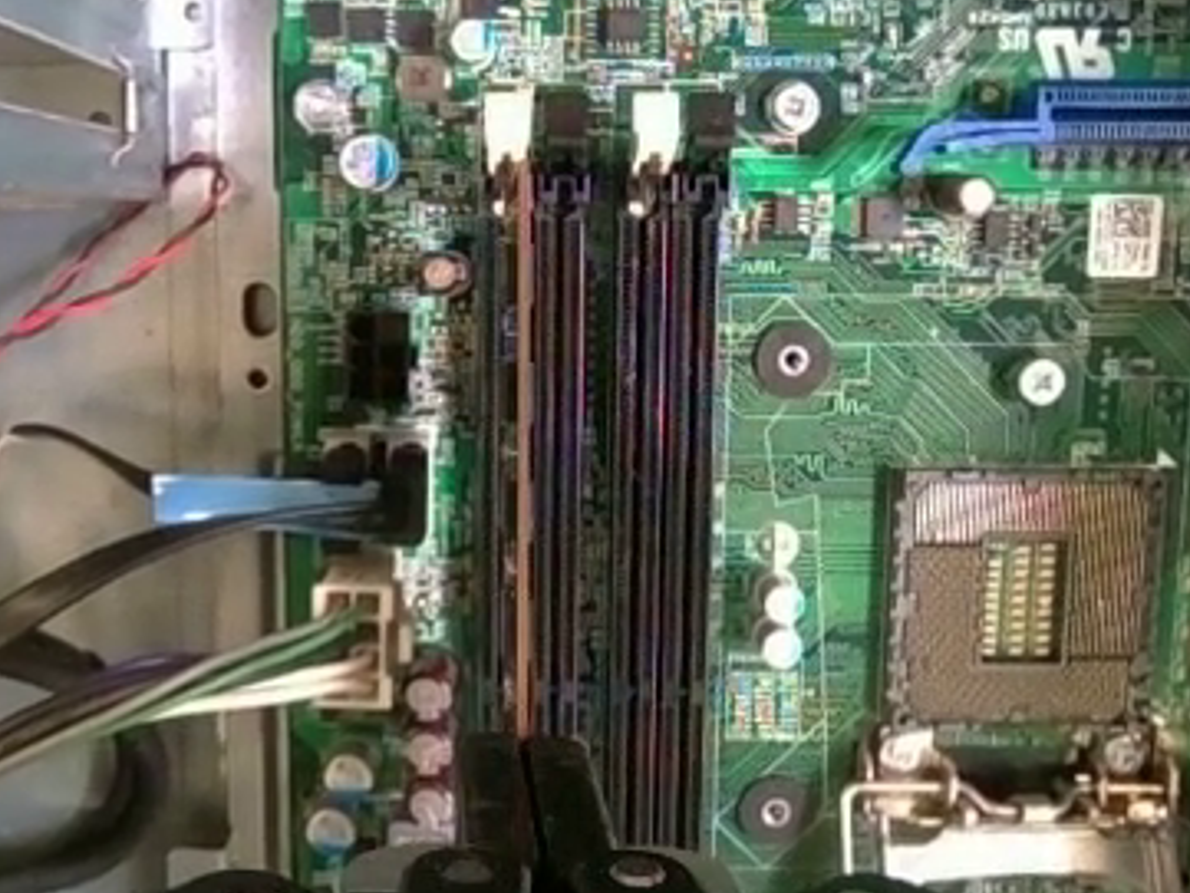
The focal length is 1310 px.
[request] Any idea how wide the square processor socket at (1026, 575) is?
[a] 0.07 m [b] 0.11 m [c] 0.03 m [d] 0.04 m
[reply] [d] 0.04 m
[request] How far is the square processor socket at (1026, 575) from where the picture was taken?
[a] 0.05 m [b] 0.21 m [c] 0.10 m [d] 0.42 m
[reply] [b] 0.21 m
